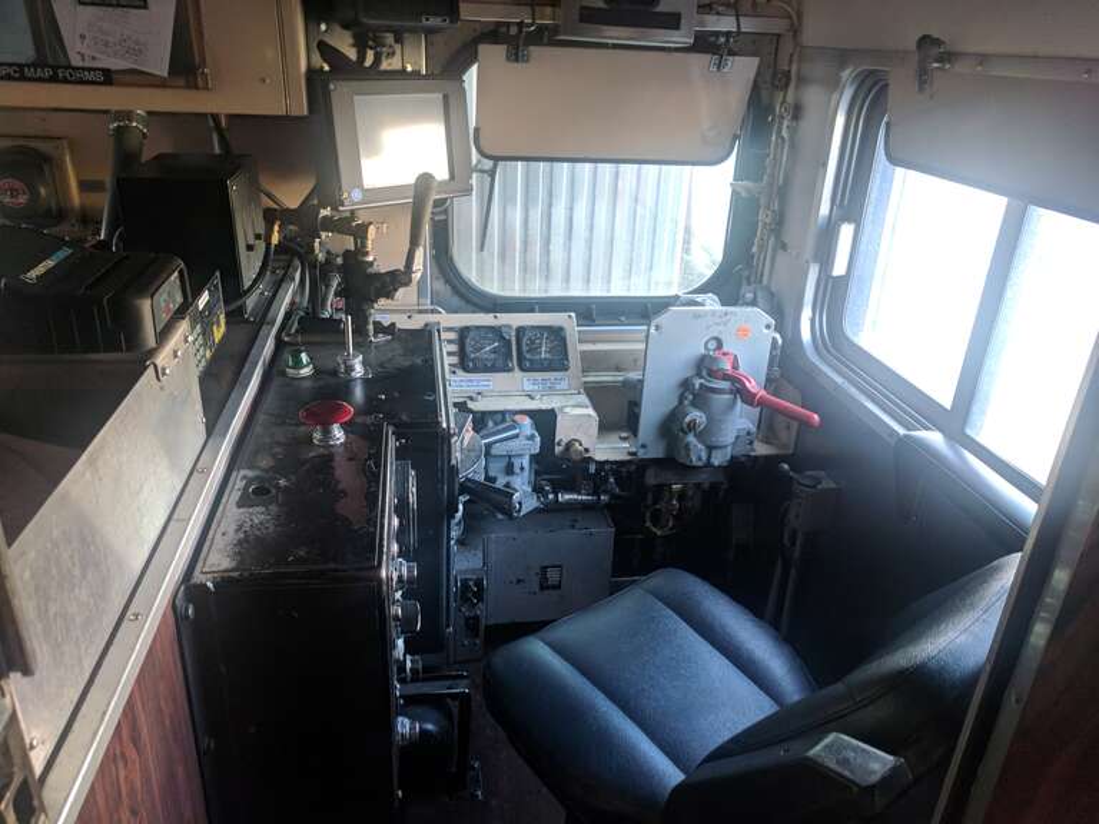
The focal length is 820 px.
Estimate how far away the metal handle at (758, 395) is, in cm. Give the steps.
Endpoints: (709, 351), (815, 427)
True span: about 27.1 cm
Apparent span = sqrt((815 - 709)^2 + (427 - 351)^2) = 130 px
Distance from the camera = focal length * true span / apparent span = 820 * 27.1 / 130 = 170.9 cm
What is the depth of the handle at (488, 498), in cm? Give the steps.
Endpoints: (459, 486), (522, 507)
True span: about 13.3 cm
Apparent span = sqrt((522 - 459)^2 + (507 - 486)^2) = 66 px
Distance from the camera = focal length * true span / apparent span = 820 * 13.3 / 66 = 165.2 cm
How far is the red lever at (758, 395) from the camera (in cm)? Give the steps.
Endpoints: (709, 351), (815, 427)
True span: about 27.1 cm
Apparent span = sqrt((815 - 709)^2 + (427 - 351)^2) = 130 px
Distance from the camera = focal length * true span / apparent span = 820 * 27.1 / 130 = 170.9 cm
